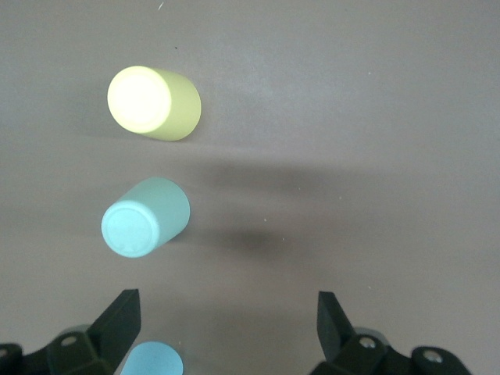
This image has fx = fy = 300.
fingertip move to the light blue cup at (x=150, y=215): 81 mm left, then 22 mm up, then 117 mm forward
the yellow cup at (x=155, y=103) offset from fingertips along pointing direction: 109 mm
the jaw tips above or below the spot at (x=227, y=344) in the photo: above
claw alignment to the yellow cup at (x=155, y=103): 71 mm left, then 121 mm up
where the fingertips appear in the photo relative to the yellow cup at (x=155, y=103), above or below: below
